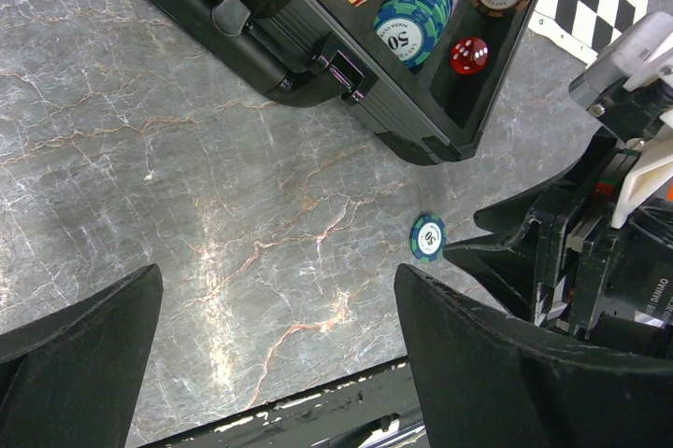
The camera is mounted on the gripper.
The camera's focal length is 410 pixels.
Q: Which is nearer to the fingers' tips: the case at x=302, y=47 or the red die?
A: case
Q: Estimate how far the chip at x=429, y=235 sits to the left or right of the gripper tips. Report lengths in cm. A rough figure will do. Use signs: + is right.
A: +12
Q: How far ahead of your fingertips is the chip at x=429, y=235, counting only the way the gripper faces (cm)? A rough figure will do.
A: 12
